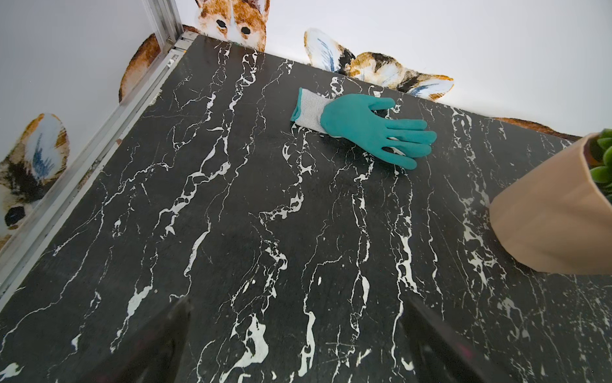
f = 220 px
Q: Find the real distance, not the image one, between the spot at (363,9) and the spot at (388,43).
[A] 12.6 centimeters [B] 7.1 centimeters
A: B
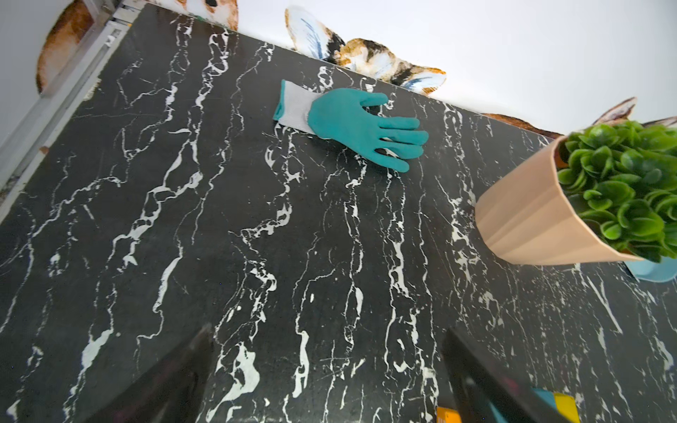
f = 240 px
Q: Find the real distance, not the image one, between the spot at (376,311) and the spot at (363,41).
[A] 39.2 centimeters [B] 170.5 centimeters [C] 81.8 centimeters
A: A
